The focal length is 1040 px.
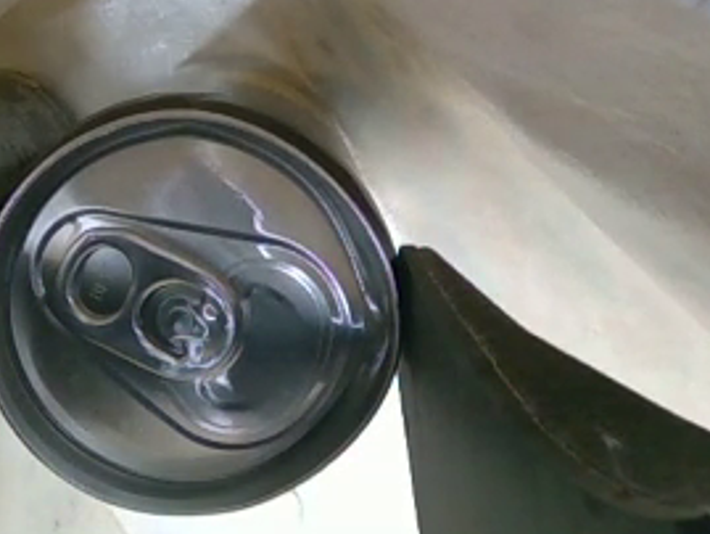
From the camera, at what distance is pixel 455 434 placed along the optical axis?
10.8 cm

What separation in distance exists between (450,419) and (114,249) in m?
0.047

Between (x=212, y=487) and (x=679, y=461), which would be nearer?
(x=679, y=461)

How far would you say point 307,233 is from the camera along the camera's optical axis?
13.1 cm

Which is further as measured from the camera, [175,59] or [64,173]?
[175,59]

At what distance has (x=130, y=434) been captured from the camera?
135 mm

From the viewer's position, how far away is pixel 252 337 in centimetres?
13.3

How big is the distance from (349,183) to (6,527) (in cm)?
16.2

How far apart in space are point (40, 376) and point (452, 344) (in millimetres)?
56

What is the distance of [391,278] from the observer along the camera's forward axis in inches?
5.27

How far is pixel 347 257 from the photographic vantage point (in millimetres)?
132

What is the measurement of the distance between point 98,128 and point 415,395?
0.051 metres

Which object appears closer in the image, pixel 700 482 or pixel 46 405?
pixel 700 482

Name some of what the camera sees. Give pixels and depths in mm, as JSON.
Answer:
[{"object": "beverage can", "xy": [186, 313], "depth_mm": 131}]

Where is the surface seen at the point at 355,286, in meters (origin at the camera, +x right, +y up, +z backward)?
(0.000, -0.002, -0.133)

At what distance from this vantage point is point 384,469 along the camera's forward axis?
298 mm

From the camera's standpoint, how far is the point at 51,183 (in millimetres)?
127

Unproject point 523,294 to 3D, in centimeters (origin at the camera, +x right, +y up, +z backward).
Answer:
(3.8, -0.6, -24.5)
